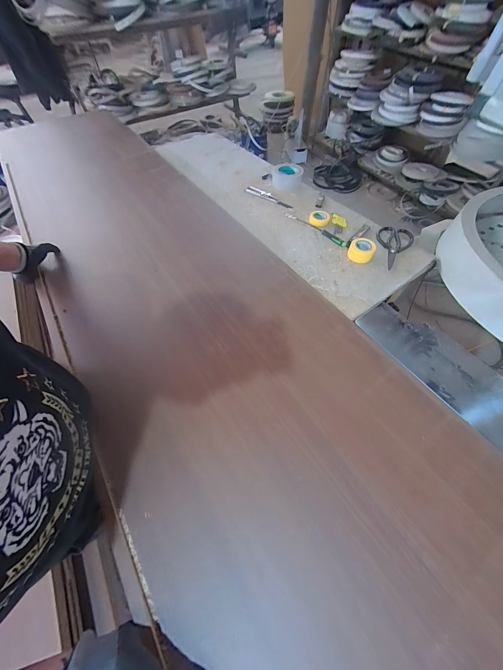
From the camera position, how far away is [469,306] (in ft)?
1.848

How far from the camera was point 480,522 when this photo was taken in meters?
0.339

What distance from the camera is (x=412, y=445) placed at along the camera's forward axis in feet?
1.285

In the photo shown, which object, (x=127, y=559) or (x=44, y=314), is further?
(x=44, y=314)

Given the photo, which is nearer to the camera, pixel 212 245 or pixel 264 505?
pixel 264 505

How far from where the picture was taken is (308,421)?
0.427m

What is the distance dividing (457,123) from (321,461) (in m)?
2.668

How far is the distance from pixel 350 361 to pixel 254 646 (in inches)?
17.03

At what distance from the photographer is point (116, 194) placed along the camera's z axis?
0.925 meters

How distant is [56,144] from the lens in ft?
3.686

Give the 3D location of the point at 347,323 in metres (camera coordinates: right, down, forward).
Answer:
(0.216, -0.026, 0.524)

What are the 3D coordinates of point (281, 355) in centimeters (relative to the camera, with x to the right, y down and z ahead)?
(6.4, 4.4, 49.7)

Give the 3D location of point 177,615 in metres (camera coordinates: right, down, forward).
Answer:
(-0.097, 0.367, 0.305)

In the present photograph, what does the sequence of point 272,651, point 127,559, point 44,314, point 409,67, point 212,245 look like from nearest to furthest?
point 272,651, point 127,559, point 44,314, point 212,245, point 409,67

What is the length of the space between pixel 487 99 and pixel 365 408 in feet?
1.758

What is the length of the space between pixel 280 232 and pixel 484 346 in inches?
61.97

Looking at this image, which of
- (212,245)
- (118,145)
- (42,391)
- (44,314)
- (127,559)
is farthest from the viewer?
(118,145)

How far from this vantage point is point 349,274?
2.070ft

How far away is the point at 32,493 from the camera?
0.234 m

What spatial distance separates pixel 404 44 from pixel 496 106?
2.239 m

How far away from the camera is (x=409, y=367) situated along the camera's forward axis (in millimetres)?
470

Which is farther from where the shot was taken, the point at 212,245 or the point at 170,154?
the point at 170,154

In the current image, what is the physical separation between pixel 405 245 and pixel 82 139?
145.2cm
